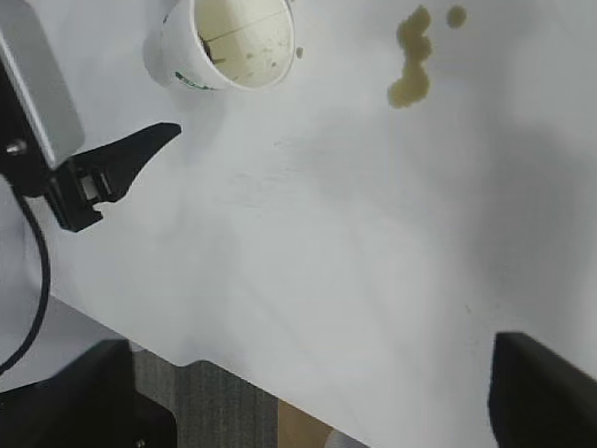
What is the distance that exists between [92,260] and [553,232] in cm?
55.3

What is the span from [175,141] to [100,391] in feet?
1.566

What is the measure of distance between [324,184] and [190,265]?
0.198m

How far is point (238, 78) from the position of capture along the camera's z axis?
0.443m

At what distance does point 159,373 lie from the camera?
2.078m

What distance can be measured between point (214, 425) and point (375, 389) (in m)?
1.592

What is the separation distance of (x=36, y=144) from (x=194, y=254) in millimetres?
283

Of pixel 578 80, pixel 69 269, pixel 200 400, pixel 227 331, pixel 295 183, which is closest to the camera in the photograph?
pixel 578 80

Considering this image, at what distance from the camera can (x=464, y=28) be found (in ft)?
1.129

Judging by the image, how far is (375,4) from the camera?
0.385 meters

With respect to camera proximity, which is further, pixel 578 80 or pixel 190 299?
pixel 190 299

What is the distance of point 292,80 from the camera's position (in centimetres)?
44.5

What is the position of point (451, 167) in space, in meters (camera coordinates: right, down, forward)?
(0.095, -0.035, 0.360)

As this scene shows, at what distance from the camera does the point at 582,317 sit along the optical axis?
31.6cm

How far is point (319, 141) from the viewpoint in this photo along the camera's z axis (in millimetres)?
433

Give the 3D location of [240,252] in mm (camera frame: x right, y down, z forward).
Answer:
(-51, 25, 513)

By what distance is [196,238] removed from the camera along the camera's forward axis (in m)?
0.557

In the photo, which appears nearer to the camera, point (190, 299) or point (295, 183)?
point (295, 183)

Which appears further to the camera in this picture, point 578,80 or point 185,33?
point 185,33

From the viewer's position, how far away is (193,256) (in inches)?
22.20

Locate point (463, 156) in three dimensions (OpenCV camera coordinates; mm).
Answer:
(100, -41, 353)

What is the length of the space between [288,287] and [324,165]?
0.108 m

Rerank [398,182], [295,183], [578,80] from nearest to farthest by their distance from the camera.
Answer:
[578,80] → [398,182] → [295,183]
